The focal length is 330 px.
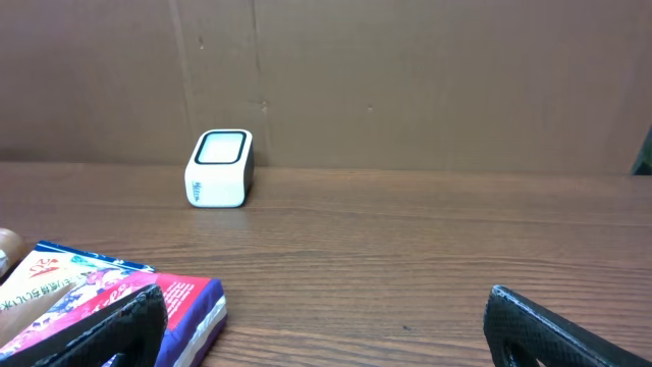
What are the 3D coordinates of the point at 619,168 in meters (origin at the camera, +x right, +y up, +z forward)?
(0.533, 0.024, 0.587)

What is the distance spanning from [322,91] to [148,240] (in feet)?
1.188

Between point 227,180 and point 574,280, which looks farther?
point 227,180

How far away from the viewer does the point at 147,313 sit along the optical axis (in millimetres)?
86

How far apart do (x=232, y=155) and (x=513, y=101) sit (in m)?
0.476

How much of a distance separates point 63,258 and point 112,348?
1.125 ft

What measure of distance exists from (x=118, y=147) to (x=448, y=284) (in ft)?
2.168

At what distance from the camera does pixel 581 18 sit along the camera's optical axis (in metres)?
0.496

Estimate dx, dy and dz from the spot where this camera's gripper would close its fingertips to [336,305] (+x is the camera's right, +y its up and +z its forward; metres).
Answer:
(0.014, -0.088, 0.235)

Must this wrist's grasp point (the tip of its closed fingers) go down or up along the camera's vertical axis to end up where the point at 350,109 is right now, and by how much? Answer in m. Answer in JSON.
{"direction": "up", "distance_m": 0.164}

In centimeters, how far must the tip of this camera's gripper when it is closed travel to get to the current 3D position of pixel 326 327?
23.4

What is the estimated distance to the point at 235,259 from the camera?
397 millimetres

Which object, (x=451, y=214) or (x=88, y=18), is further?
(x=88, y=18)

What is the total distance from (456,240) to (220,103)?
46.2 cm

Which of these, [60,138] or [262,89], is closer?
[262,89]

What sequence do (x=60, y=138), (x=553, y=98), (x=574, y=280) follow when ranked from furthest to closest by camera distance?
(x=60, y=138) → (x=553, y=98) → (x=574, y=280)

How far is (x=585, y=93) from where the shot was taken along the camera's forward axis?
1.773 ft

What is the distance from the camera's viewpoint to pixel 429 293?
0.342m

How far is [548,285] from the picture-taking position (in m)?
0.349

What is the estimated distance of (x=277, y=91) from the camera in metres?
0.591

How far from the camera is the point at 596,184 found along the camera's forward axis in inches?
22.09

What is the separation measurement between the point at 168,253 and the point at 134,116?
0.358 m

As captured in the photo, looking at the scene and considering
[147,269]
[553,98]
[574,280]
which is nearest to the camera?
[147,269]

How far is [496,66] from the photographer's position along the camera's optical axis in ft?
1.763

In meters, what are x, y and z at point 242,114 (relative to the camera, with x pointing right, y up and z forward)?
(-0.149, 0.125, 0.615)

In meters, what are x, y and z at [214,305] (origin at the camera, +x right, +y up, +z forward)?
(-0.093, -0.105, 0.281)

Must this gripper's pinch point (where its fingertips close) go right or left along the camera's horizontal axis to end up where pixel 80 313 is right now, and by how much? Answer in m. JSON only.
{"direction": "left", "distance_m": 0.186}
